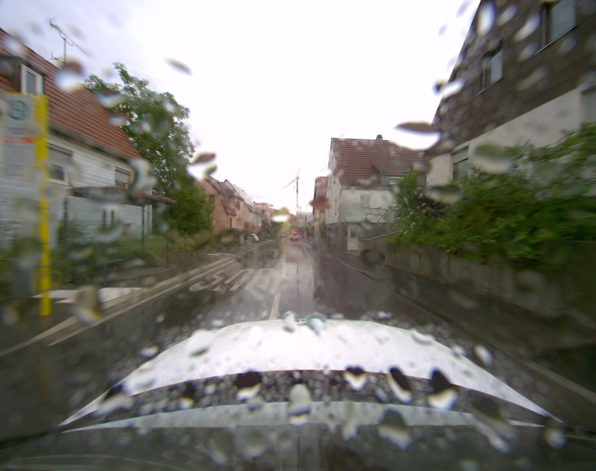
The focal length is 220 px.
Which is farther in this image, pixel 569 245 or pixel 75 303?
pixel 75 303

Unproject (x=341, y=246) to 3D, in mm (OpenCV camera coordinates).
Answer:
(3223, 964, 18152)

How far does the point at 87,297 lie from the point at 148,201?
12.3 ft

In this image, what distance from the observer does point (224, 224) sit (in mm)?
28248

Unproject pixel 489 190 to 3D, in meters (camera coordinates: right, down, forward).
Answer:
(3.80, -0.87, 4.54)

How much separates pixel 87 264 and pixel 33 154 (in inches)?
136

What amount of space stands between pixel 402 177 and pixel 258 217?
47.6m

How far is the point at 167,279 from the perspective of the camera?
6745mm

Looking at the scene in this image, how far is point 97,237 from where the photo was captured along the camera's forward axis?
677 centimetres

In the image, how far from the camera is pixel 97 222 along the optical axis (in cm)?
589

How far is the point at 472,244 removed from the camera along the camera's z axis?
192 inches

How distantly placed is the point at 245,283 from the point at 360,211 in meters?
11.9

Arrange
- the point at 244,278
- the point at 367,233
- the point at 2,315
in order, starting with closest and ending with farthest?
the point at 2,315 < the point at 244,278 < the point at 367,233

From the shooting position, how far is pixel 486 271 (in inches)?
186

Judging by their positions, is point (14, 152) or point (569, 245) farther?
point (14, 152)

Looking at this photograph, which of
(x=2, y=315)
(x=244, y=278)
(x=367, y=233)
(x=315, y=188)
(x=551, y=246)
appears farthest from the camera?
(x=315, y=188)

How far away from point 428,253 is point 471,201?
1.92 metres

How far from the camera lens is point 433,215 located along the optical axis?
8.11 meters

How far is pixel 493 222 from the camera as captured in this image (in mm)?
4460

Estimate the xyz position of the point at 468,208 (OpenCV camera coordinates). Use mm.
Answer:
(3902, -585, 5241)

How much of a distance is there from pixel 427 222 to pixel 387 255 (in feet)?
6.84

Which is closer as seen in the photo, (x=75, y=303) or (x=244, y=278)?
(x=75, y=303)

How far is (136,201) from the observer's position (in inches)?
278
